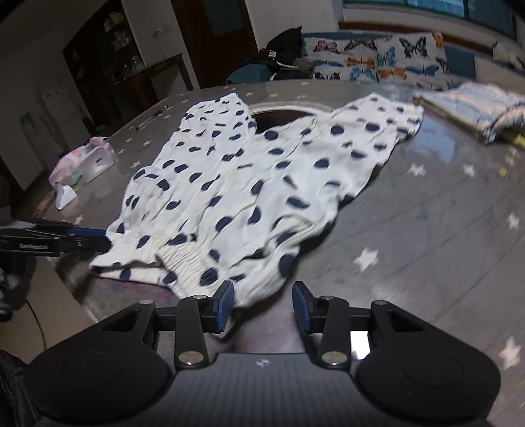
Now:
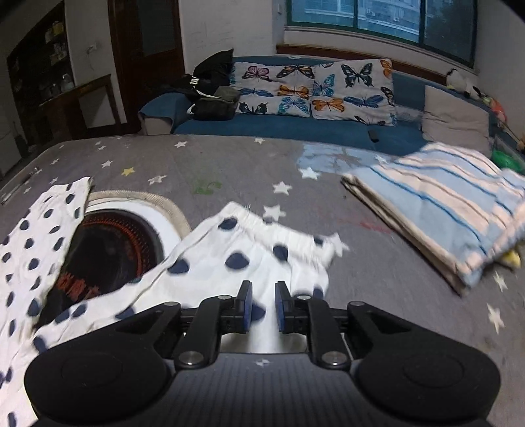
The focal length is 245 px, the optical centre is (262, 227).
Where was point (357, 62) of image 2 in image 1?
[412, 36]
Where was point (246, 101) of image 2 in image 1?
[320, 70]
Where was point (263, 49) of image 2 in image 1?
[327, 26]
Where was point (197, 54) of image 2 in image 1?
[266, 31]
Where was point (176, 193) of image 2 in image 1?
[320, 100]
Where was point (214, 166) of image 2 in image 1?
[337, 91]
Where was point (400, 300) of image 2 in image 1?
[451, 138]
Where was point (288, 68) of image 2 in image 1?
[353, 42]
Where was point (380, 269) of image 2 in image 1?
[439, 127]
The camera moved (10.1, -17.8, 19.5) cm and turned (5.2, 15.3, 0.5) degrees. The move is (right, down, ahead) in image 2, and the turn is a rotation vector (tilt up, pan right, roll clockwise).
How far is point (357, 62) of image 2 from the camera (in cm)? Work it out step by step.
Same point in image 1: (412, 36)
Lens distortion: too large to triangulate
Estimated depth ≈ 127.2 cm
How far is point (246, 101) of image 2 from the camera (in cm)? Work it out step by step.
Same point in image 1: (320, 70)
Lens distortion: too large to triangulate
Estimated depth ≈ 146.5 cm
